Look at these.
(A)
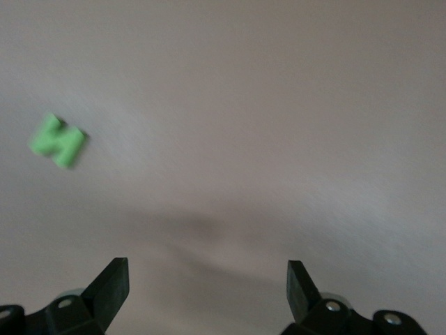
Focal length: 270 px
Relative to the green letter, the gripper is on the right.
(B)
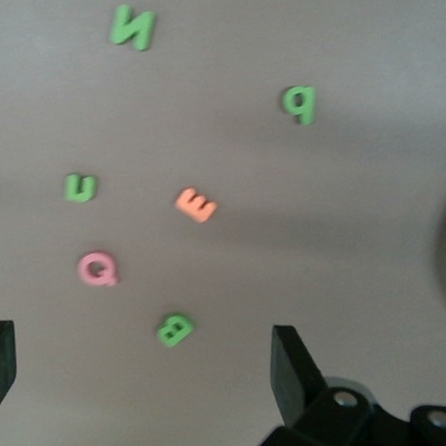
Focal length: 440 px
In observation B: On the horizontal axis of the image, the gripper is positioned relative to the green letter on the right.
